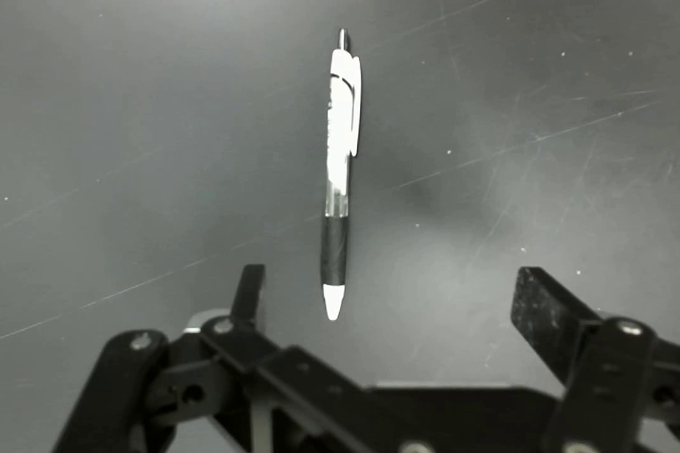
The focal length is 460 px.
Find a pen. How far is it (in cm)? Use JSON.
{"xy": [336, 169], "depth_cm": 22.4}
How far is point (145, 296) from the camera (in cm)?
24.9
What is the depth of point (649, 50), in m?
0.21
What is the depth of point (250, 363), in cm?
9.6
